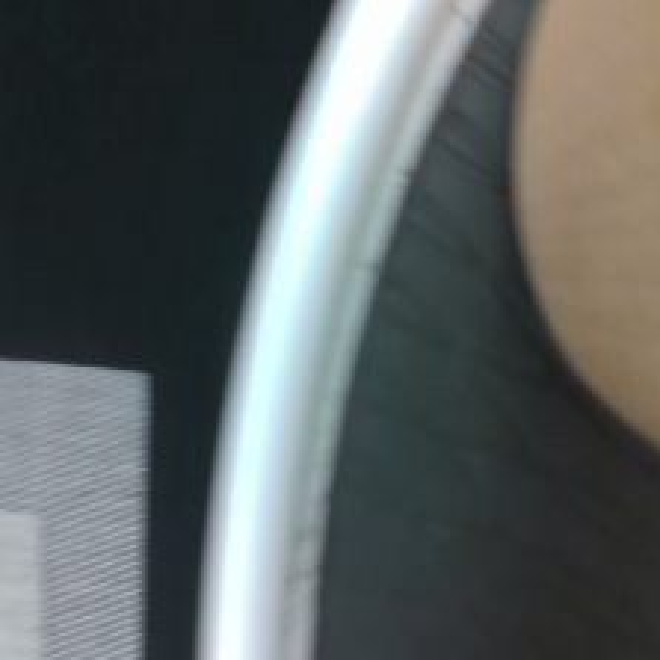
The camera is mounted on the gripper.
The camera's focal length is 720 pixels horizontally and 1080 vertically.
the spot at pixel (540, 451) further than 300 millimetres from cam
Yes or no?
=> no
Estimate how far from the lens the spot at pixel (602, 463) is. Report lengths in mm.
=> 122 millimetres
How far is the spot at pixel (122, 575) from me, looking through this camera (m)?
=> 0.309 metres
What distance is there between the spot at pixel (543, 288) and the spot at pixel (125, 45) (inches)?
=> 9.4 inches
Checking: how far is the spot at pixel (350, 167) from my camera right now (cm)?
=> 11.5 centimetres
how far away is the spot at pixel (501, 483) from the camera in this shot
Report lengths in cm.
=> 12.3 centimetres
